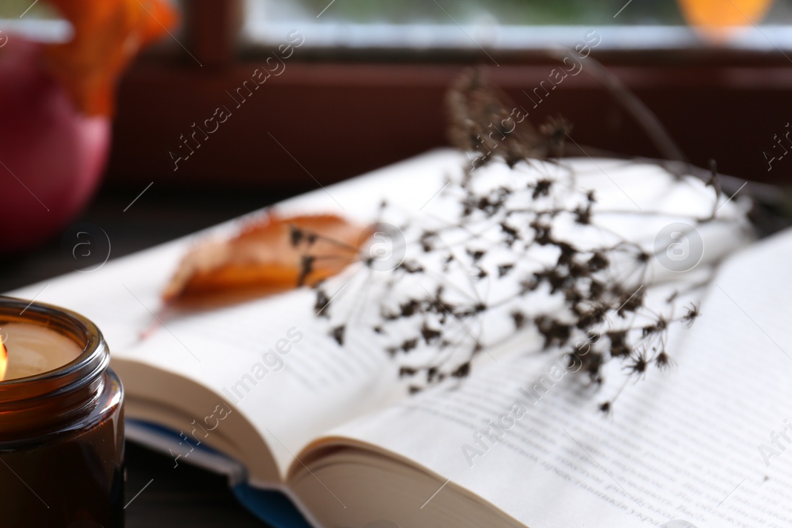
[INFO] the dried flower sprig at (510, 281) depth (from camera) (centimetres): 48.4
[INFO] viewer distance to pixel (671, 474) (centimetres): 39.4
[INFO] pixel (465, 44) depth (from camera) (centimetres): 63.5
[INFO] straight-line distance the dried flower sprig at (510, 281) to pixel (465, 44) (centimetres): 18.4
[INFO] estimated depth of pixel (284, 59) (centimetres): 63.2
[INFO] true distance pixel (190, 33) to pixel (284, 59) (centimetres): 3.9
